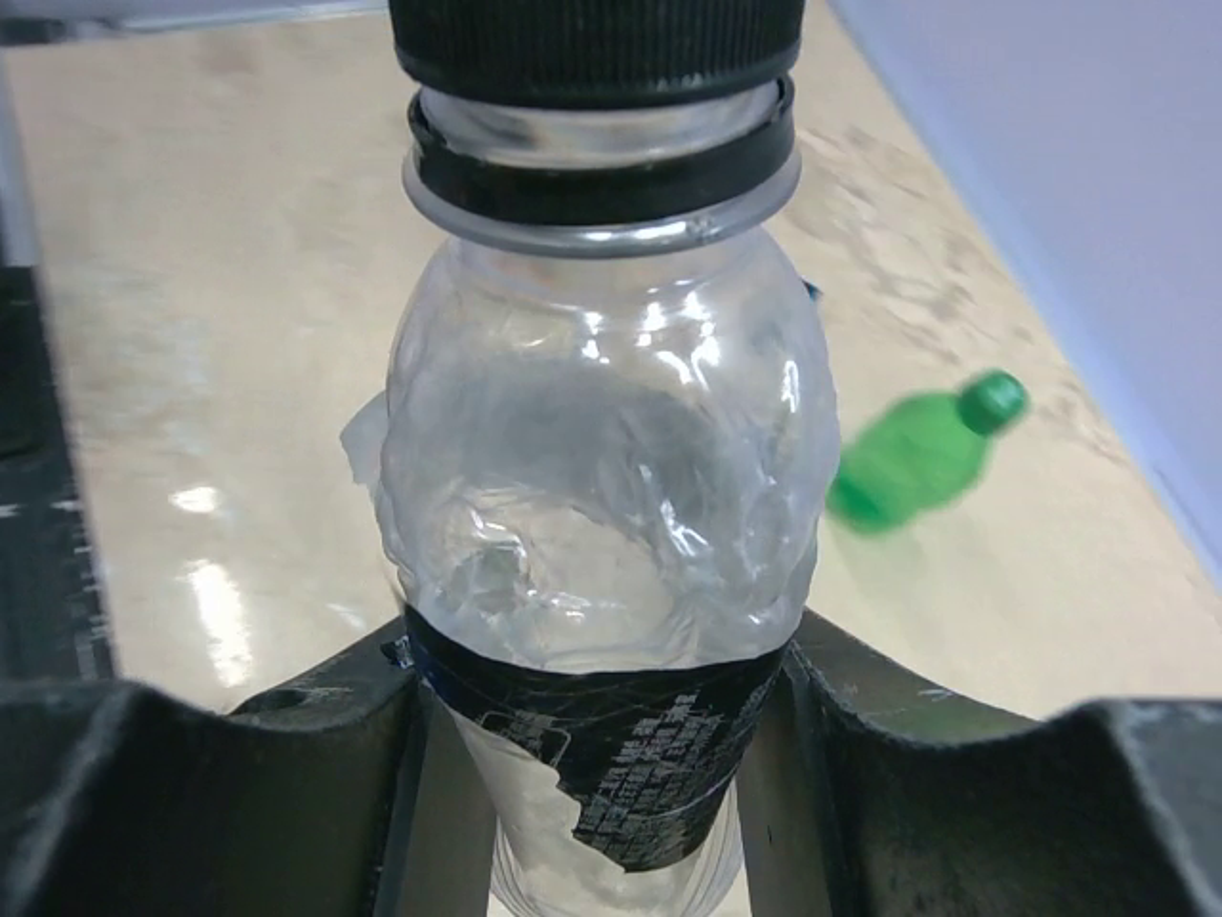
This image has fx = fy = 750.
### Would a 1 inch slot accommodate the green bottle widthwise?
No

### How distant is the green cap at (990,400) from the black cap at (503,52)? Tell me briefly.
About 15 inches, straight-line.

### which one closer to camera, the green cap at (990,400) or the black cap at (503,52)? Tell me briefly.
The black cap is in front.

